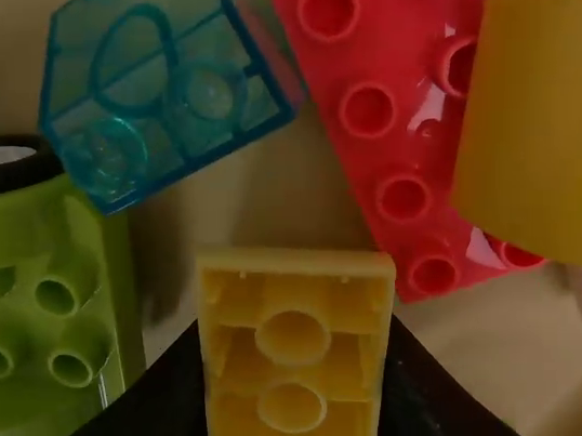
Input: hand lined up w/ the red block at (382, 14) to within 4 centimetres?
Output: Nope
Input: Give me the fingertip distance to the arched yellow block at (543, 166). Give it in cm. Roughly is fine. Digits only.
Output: 6
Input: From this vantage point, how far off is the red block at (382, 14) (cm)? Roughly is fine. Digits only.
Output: 7
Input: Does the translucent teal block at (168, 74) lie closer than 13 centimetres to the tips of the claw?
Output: Yep
